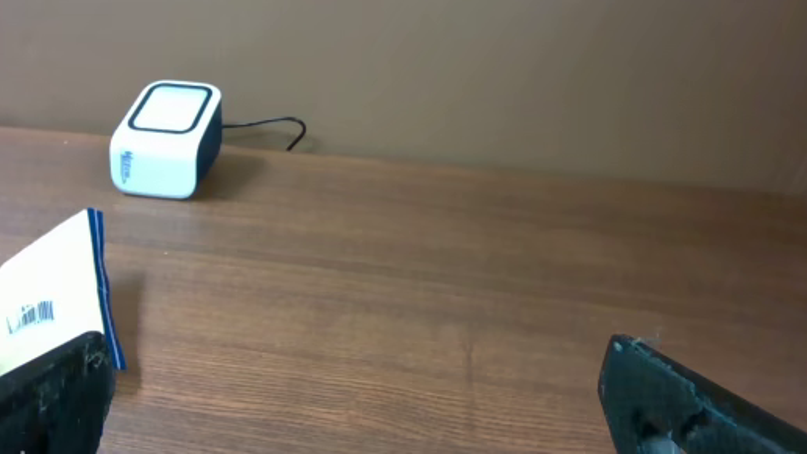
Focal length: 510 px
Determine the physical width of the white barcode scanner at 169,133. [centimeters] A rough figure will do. 10
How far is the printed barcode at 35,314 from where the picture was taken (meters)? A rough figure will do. 0.32
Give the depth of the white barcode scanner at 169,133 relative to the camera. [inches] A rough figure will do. 20
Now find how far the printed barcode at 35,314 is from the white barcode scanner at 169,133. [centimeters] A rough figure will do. 23
